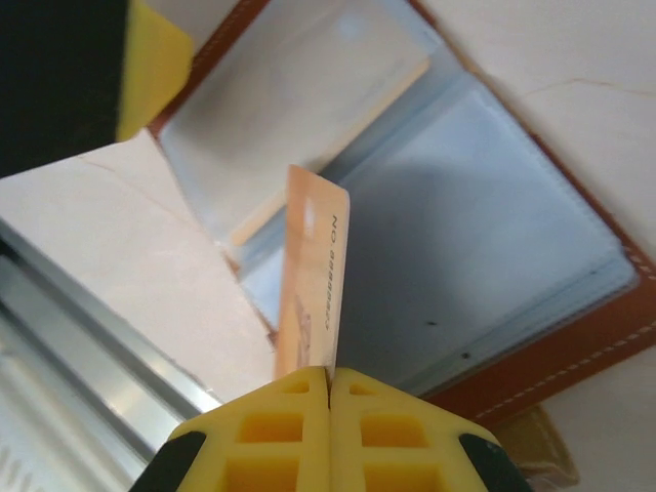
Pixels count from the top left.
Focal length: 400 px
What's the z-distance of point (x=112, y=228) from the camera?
18.1 centimetres
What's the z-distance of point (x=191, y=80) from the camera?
15.7 centimetres
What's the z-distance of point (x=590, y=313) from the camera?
10.0 centimetres
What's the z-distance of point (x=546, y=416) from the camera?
10.4 centimetres
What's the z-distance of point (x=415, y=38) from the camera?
11.6 centimetres
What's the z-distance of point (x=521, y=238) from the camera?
10.9 centimetres
